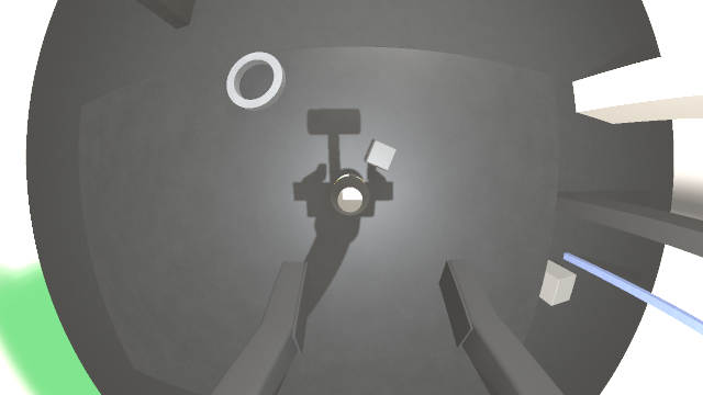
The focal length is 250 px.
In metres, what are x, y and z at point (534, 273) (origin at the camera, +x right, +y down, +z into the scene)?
(0.426, 0.178, 0.463)

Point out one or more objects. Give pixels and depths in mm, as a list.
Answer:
- bottle (349, 194): 306 mm
- cube (380, 155): 389 mm

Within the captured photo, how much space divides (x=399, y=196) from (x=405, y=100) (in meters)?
0.171

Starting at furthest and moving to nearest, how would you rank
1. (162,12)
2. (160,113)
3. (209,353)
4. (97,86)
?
(97,86) > (162,12) > (209,353) > (160,113)

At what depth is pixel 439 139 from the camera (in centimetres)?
42.3

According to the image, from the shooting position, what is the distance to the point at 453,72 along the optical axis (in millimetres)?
406

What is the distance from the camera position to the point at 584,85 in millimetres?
1149

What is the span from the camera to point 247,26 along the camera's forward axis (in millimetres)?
1229

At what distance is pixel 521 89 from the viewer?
1.339 ft

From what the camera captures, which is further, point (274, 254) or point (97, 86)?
point (97, 86)

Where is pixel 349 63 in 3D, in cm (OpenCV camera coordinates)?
(-0.3, -23.7, 40.3)

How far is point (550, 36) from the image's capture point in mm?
1225

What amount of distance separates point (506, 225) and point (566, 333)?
2.455m

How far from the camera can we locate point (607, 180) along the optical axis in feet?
4.519

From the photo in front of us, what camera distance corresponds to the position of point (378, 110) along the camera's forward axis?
41.5cm

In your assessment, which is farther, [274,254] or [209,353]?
[209,353]

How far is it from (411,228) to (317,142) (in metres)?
0.225

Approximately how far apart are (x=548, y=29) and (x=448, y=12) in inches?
36.00
